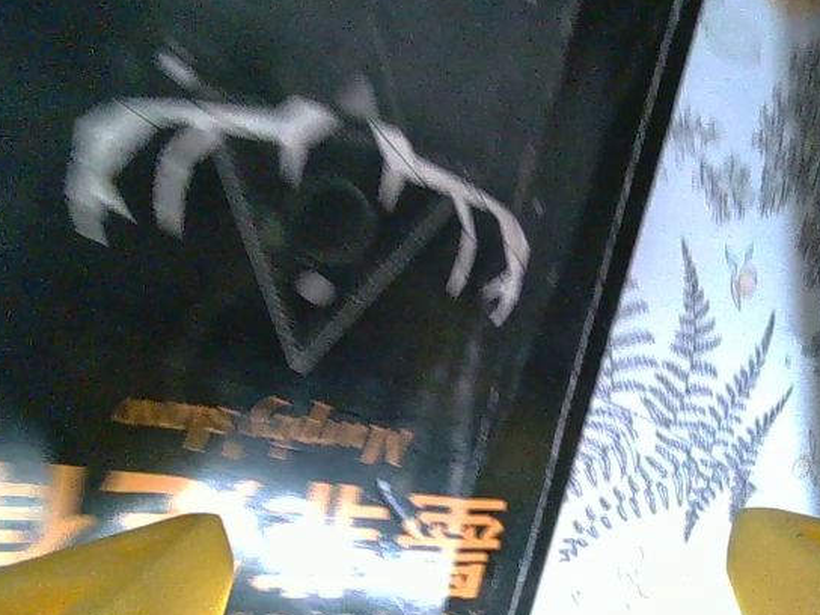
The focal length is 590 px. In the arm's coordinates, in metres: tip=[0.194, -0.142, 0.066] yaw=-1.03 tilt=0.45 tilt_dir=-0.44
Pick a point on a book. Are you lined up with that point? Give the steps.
Book: pixel (284, 261)
Going straight down, the gripper lands at: (405, 436)
Error right in the image ~ -0.023 m
Error up in the image ~ 0.041 m
Image right, in the arm's axes = (cos(yaw), sin(yaw)) = (cos(-1.03), sin(-1.03)) = (0.515, -0.857)
Image up, in the arm's axes = (-sin(yaw), cos(yaw)) = (0.857, 0.515)
Move = error right * image right + error up * image up = -0.023 * (0.515, -0.857) + 0.041 * (0.857, 0.515) = (0.023, 0.041) m
Target = tip + move = (0.194, -0.142) + (0.023, 0.041) = (0.217, -0.101) m
Distance to move = sqrt(0.023**2 + 0.041**2) = 0.047 m
Lined up (within 0.02 m)? 0.047 >= 0.02, so no
